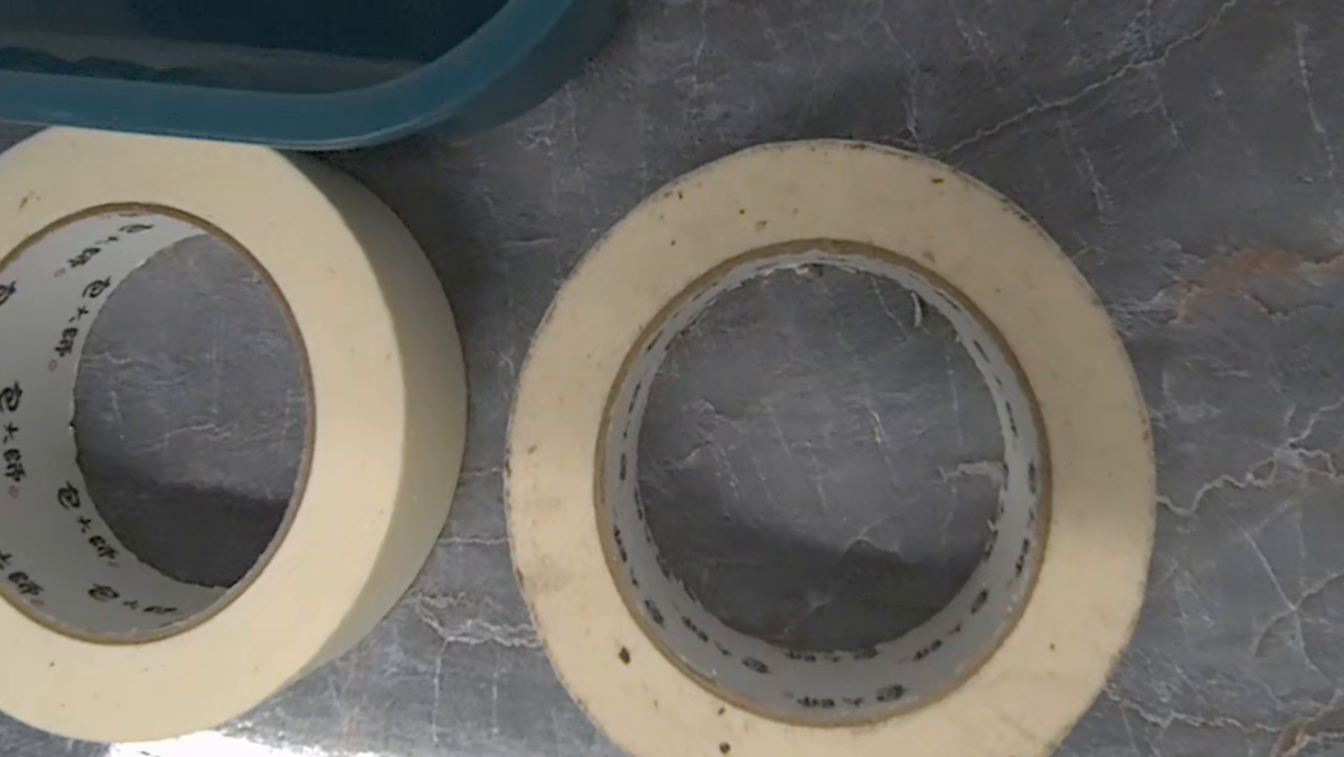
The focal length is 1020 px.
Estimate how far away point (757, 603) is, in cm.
21.9
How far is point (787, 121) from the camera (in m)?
0.224
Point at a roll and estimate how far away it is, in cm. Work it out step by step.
Location: (823, 739)
Edge pixels: (508, 488), (1154, 488)
Apparent size = 1154 - 508 = 646 px
True size ≈ 11.4 cm
Depth = focal length · true size / apparent size = 1020 · 11.4 / 646 = 18.0 cm
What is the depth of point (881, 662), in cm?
20.3
